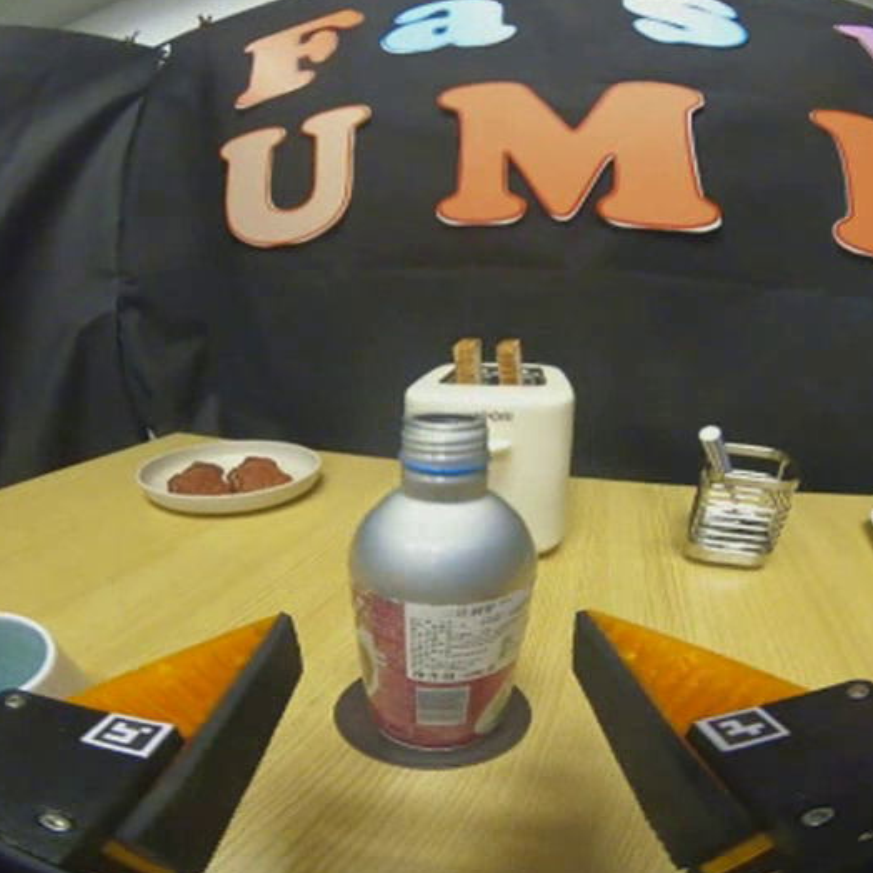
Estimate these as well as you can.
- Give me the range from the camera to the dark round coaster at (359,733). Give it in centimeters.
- 24.1 centimeters
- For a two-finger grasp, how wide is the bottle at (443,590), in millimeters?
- 68 millimeters
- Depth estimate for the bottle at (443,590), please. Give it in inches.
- 7.1 inches
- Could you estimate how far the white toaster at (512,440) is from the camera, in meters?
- 0.402 meters
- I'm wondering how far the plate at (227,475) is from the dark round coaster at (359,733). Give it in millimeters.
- 411 millimeters
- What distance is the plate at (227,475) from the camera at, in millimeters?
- 586 millimeters
